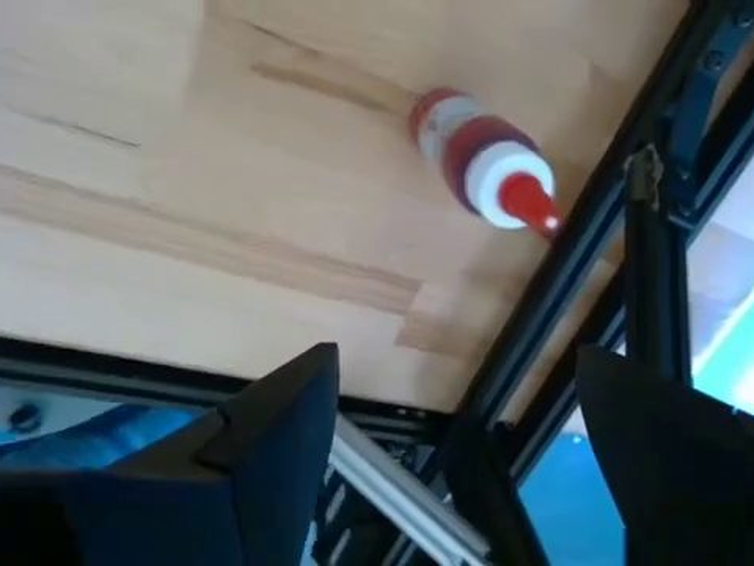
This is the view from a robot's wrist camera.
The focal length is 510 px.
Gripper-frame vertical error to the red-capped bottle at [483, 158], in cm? 3.4 centimeters up
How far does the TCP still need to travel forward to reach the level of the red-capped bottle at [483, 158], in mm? 82 millimeters
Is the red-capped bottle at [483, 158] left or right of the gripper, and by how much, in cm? 1.2 centimeters to the right
